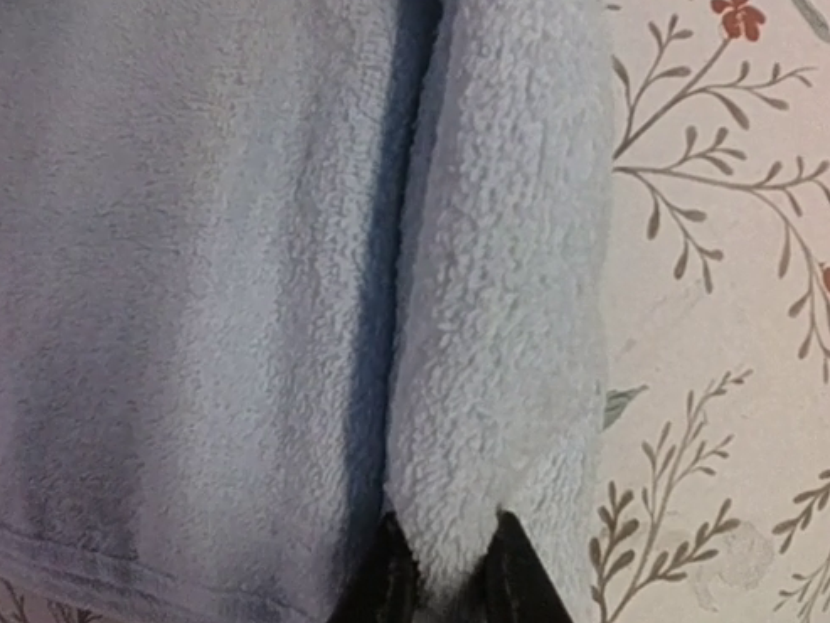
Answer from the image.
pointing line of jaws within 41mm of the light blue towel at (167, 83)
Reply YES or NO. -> NO
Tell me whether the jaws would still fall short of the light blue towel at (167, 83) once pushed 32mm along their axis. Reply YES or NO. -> YES
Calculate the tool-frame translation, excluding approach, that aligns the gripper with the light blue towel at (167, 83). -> 62mm to the left and 70mm up
